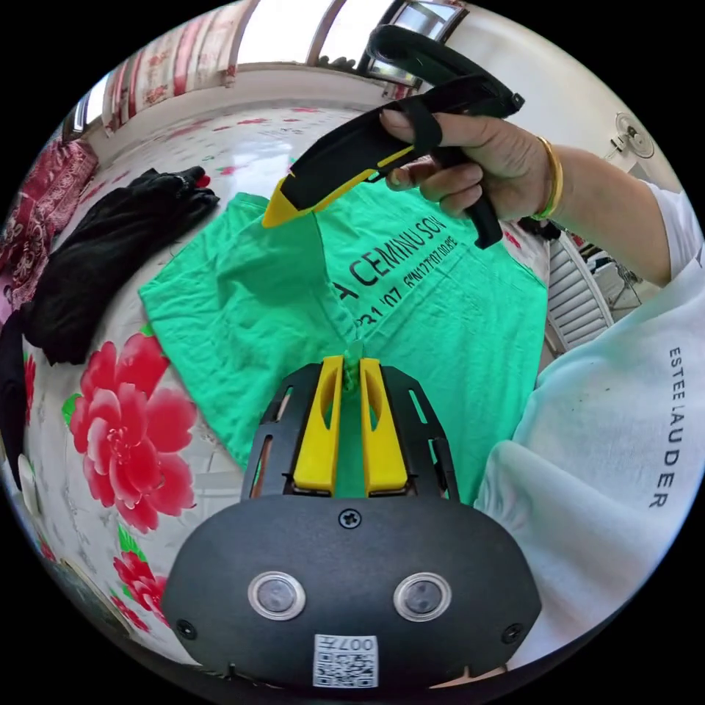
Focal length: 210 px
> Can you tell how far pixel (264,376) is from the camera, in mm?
about 170 mm
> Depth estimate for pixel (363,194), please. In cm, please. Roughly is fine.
about 33 cm
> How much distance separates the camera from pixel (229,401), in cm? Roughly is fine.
about 16 cm
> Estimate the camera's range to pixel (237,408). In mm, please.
about 159 mm
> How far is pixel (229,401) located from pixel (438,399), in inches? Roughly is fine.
about 8 in
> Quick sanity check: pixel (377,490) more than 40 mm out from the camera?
yes
